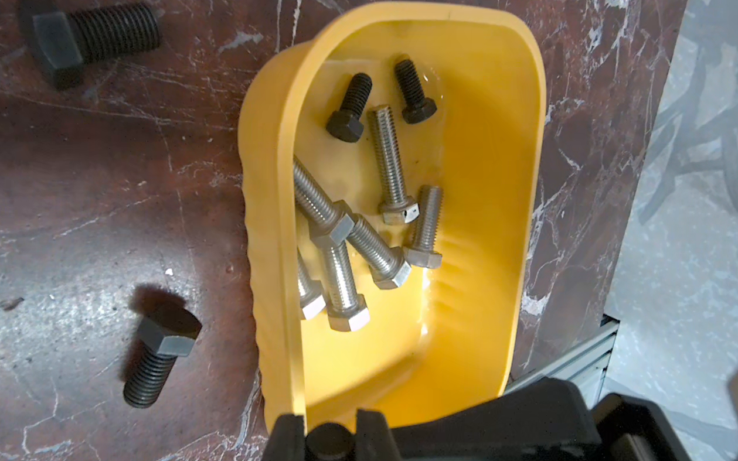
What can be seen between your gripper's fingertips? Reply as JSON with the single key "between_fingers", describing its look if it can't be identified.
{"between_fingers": "a dark object with a rounded end"}

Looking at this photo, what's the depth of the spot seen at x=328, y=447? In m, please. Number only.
0.080

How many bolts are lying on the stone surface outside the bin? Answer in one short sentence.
Two bolts are lying outside the bin.

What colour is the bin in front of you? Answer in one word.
Yellow

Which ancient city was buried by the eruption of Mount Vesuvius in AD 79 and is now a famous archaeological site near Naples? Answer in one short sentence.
Pompeii was buried by that eruption.

